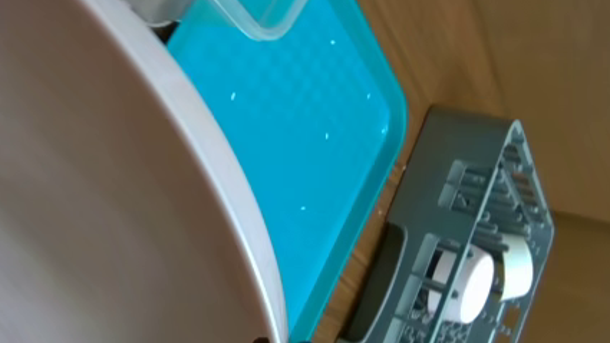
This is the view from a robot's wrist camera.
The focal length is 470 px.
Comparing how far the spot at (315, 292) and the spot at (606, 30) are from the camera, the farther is the spot at (606, 30).
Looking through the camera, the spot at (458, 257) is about 20.6 in away.
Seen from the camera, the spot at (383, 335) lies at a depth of 20.8 in.
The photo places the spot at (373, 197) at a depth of 20.0 in.
